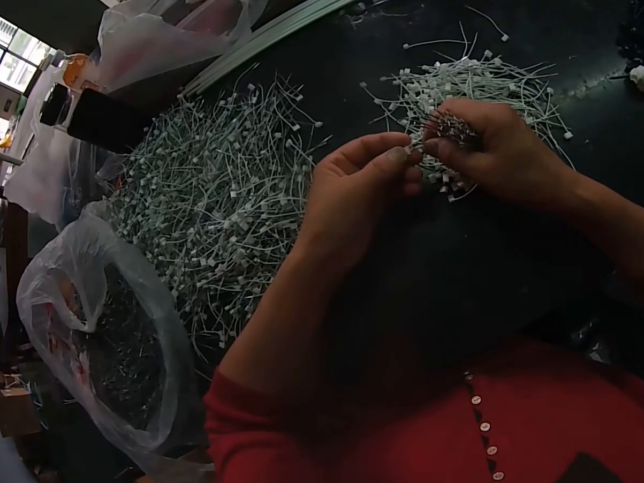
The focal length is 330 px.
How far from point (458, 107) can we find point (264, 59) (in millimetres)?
323

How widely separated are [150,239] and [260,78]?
271mm

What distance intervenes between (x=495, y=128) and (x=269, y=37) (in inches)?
14.89

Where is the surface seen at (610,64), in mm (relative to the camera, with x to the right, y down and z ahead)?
(335, -221, 235)

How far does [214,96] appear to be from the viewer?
44.4cm

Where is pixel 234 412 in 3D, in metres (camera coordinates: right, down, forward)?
(-0.094, 0.167, 0.288)

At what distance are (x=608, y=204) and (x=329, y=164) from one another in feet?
0.763

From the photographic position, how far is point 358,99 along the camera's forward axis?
0.350 meters

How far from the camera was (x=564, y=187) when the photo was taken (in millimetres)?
185

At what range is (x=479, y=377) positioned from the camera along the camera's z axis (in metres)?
0.271

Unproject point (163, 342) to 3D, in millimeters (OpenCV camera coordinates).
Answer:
(-200, 122, 358)

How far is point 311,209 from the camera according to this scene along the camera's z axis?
10.36 inches

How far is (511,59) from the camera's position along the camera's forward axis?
0.923 ft

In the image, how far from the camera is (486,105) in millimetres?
197

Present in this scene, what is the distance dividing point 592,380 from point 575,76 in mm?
330

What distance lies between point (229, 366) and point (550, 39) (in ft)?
1.683

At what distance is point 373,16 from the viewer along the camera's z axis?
0.363 m

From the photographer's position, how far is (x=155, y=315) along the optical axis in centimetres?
36.8
